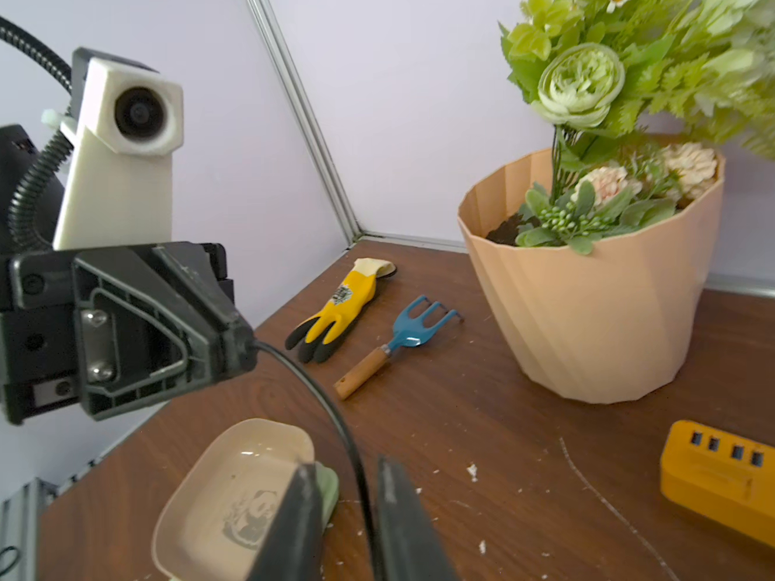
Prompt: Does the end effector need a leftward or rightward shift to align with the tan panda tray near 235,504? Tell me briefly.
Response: It's left for the tan panda tray near 235,504.

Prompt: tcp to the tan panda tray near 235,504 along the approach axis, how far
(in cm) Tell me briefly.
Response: Estimated 19.4 cm.

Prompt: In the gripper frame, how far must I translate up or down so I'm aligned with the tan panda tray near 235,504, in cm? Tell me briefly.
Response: Move 29.8 cm down.

